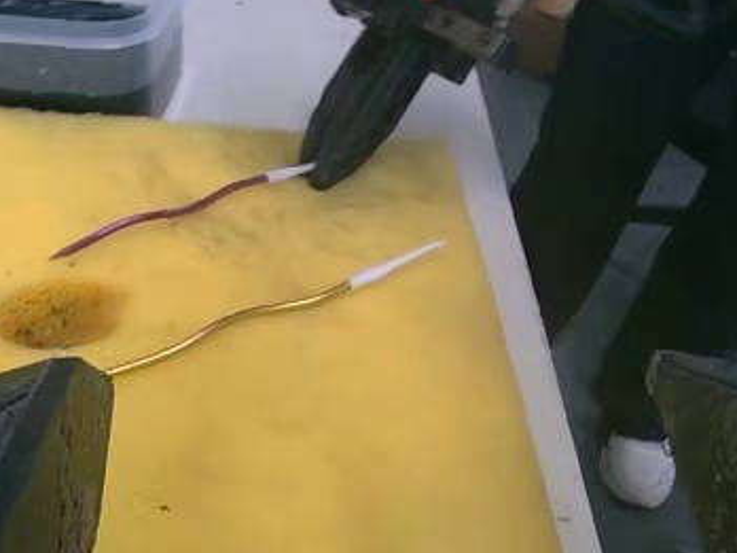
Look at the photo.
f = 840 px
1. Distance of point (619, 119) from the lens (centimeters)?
87
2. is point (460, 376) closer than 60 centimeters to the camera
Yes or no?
Yes.
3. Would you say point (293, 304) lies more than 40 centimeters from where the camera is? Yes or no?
No.
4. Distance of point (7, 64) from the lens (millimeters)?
368
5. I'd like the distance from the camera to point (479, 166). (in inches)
15
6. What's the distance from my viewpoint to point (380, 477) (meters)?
0.23
